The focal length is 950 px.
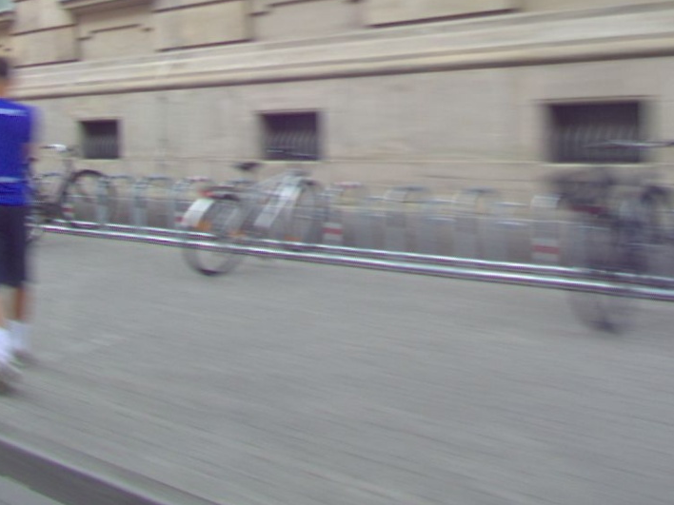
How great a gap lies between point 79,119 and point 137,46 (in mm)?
1233

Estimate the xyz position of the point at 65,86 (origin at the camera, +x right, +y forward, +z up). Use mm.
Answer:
(-3543, 12229, 2110)

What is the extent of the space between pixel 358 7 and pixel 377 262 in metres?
2.50

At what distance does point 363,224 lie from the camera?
888 cm

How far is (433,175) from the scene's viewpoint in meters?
8.33

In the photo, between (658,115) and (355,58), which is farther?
(355,58)

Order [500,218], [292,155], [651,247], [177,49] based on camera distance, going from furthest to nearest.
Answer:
[177,49] > [292,155] > [500,218] > [651,247]

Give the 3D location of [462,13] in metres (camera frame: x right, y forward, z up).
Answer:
(1.11, 8.25, 2.06)

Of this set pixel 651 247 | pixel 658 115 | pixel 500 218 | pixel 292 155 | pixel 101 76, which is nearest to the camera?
pixel 651 247

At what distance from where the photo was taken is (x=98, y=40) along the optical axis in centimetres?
1208

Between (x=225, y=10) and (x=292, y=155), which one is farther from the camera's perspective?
(x=225, y=10)

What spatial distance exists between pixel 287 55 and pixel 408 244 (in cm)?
241

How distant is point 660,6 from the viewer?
275 inches

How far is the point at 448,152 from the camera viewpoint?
8207mm

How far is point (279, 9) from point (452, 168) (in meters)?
2.91

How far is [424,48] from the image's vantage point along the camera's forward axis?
8391mm

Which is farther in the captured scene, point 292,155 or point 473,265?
point 292,155

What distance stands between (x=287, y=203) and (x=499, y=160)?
6.49 ft

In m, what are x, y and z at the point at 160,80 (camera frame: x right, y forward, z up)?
(-2.05, 10.87, 1.94)

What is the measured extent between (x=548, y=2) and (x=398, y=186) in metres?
2.07

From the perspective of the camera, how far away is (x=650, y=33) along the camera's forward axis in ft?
22.7

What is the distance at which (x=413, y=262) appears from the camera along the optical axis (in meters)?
8.26

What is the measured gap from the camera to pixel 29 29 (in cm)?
1299
